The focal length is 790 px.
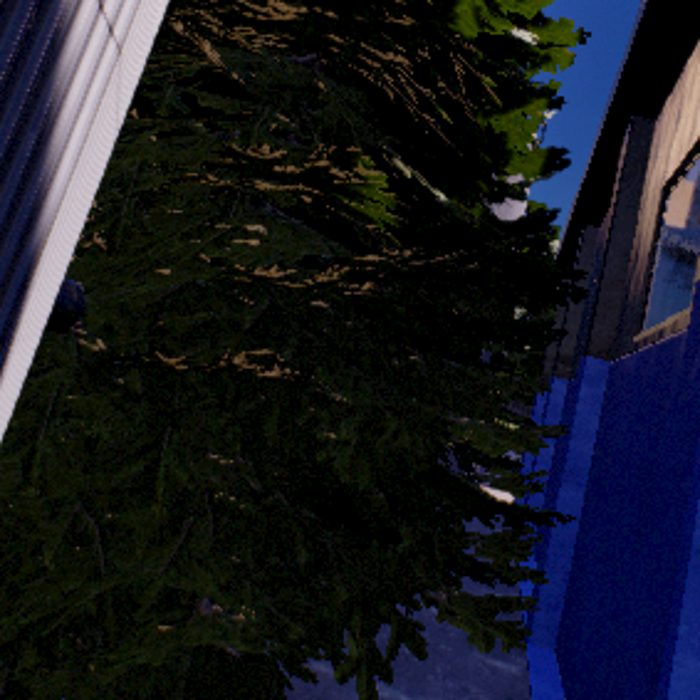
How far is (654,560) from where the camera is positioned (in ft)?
19.1

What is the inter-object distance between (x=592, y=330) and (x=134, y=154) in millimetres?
9914

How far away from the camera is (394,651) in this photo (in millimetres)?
7178

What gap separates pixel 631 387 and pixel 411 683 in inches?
197

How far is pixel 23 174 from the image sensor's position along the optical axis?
214 centimetres

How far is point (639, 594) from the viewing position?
850 cm

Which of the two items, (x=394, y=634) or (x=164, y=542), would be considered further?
(x=394, y=634)

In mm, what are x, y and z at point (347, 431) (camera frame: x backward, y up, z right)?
(-6567, -573, 29)

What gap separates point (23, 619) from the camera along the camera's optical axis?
6016mm

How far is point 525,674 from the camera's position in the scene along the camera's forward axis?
43.6 ft

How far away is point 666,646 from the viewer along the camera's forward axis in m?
5.09

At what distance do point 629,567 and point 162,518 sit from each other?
17.4 ft

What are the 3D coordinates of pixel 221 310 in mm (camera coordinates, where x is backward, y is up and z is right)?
(-6673, 383, -992)

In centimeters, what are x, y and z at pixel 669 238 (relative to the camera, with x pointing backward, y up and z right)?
(-1145, 170, 489)

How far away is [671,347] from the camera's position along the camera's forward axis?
9113 mm

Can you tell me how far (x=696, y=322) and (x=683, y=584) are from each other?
1.85 metres

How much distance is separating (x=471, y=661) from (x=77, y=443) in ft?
26.0

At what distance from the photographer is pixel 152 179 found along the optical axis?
23.9ft

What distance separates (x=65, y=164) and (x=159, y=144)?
5.76 m
